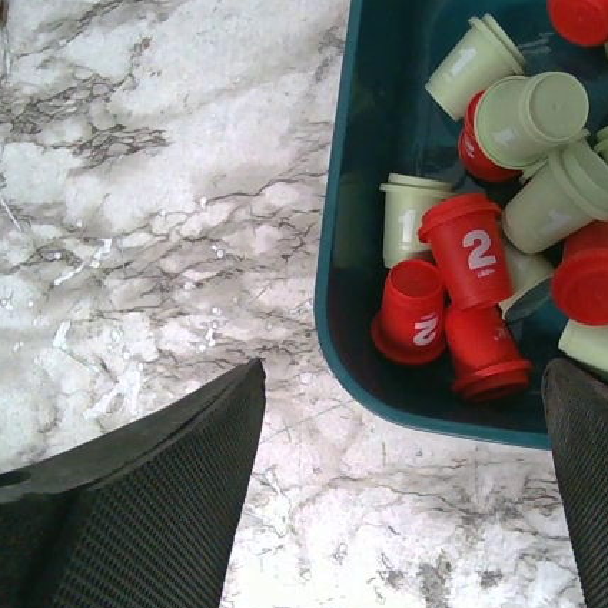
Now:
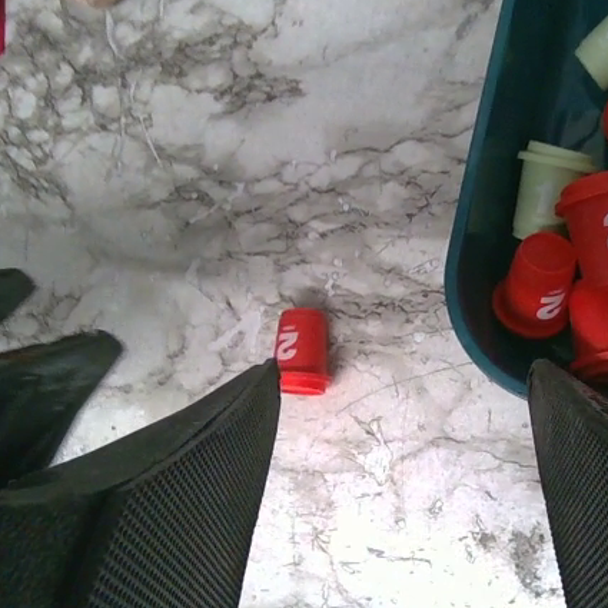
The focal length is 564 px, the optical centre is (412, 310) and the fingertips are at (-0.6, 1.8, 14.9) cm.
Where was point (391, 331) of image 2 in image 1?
[277, 375]
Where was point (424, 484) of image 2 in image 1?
[326, 529]
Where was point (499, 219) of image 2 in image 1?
[369, 251]
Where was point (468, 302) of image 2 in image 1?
[342, 335]
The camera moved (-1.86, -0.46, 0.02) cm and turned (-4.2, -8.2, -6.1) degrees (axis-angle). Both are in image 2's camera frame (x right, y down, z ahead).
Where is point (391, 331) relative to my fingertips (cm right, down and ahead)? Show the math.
Match in image 1: (277, 375)
Lens distortion: small
With the camera's turn undone = (277, 375) rotated by (4.2, 8.2, 6.1) degrees = (357, 322)
Disparity in x = 357 - 391 = -34 px
Pixels from centre = 357 - 412 = -55 px
Depth = (focal length * move right - pixels from centre * move ahead) / disparity = (564 * (-1.86) - (-55) * 0.02) / (-34) = (-1049.04 - (-1.1)) / (-34) = -1047.94 / (-34) = 30.8 cm
Right of the camera = (x - centre x) * depth / focal length = (391 - 412) * 30.8 / 564 = -1.1 cm
Down from the camera = (y - centre y) * depth / focal length = (331 - 310) * 30.8 / 564 = 1.1 cm
Offset = (right, down, depth) - fingertips = (-1.1, 1.1, 30.8) - (-0.6, 1.8, 14.9) = (-0.5, -0.7, 15.9) cm
Between the fingers? no
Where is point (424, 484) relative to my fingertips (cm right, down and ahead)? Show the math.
Match in image 1: (326, 529)
Lens distortion: small
With the camera's turn undone = (326, 529) rotated by (4.2, 8.2, 6.1) degrees = (389, 474)
Disparity in x = 389 - 424 = -35 px
Pixels from centre = 389 - 412 = -23 px
Depth = (focal length * move right - pixels from centre * move ahead) / disparity = (564 * (-1.86) - (-23) * 0.02) / (-35) = (-1049.04 - (-0.46)) / (-35) = -1048.58 / (-35) = 30.0 cm
Right of the camera = (x - centre x) * depth / focal length = (424 - 412) * 30.0 / 564 = 0.6 cm
Down from the camera = (y - centre y) * depth / focal length = (484 - 310) * 30.0 / 564 = 9.3 cm
Offset = (right, down, depth) - fingertips = (0.6, 9.3, 30.0) - (-0.6, 1.8, 14.9) = (1.2, 7.5, 15.1) cm
Between the fingers? no
